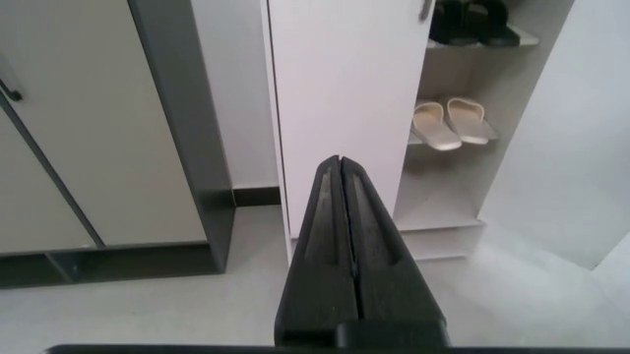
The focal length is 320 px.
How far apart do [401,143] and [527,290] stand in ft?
1.757

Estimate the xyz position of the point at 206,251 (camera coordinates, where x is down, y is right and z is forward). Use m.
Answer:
(0.181, -0.279, 0.843)

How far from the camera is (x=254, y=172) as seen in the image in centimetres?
95.4

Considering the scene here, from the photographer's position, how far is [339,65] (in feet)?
1.652

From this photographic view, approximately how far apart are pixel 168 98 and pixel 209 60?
0.259 meters

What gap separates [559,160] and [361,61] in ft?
1.375

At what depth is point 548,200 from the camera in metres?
0.649

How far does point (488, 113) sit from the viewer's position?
0.716 meters

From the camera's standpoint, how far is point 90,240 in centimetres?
71.5

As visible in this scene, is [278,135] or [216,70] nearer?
[278,135]

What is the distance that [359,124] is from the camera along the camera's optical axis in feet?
1.890

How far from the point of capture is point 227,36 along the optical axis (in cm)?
71.2

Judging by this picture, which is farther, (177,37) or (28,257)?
(28,257)

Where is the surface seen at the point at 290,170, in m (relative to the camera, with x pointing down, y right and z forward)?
(-0.020, -0.045, 0.626)

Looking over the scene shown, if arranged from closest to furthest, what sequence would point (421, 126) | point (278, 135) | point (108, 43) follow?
1. point (108, 43)
2. point (278, 135)
3. point (421, 126)

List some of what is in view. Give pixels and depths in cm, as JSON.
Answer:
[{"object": "white slippers", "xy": [455, 120], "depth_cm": 71.5}]

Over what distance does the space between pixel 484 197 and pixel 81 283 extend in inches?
39.65

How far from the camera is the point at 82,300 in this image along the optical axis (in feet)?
2.609
